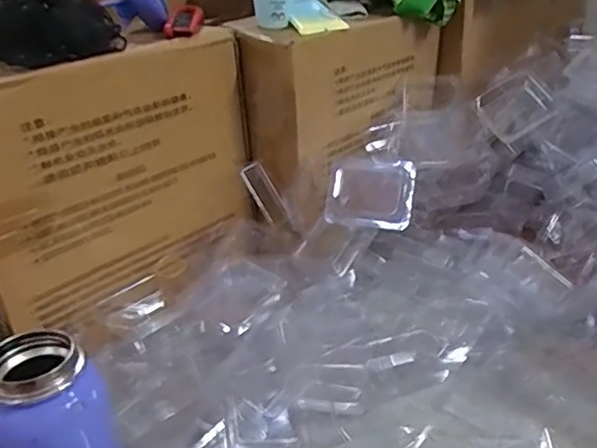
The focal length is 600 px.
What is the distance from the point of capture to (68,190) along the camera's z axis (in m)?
0.555

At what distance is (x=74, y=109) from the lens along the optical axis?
1.735 ft

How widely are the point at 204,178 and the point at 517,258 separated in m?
0.346

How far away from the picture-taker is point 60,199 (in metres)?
0.552

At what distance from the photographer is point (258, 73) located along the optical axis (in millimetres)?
644

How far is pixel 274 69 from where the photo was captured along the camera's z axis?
61.7 centimetres

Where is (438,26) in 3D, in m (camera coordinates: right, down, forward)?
(0.177, -0.248, 0.748)

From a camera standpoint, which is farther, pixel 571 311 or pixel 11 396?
pixel 571 311

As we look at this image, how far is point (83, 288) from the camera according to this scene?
1.952ft

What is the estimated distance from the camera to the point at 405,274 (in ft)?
2.326

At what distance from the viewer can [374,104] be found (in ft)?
2.393

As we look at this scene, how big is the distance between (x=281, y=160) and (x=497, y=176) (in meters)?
0.266

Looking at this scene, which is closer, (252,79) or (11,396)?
(11,396)

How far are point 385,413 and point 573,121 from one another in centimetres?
45.0

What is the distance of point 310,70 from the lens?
624 mm

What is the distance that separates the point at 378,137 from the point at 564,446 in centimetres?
39.4

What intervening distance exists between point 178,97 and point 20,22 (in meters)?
0.138

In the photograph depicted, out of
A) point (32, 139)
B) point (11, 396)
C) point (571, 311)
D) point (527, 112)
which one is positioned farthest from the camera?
point (527, 112)

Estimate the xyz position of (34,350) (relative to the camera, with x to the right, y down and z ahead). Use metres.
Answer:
(-0.173, 0.085, 0.426)

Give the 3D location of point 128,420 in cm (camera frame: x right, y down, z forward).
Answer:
(-14.1, 16.7, 52.8)

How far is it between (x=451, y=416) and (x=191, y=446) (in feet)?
0.730

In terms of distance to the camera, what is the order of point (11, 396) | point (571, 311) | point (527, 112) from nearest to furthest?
point (11, 396) < point (571, 311) < point (527, 112)
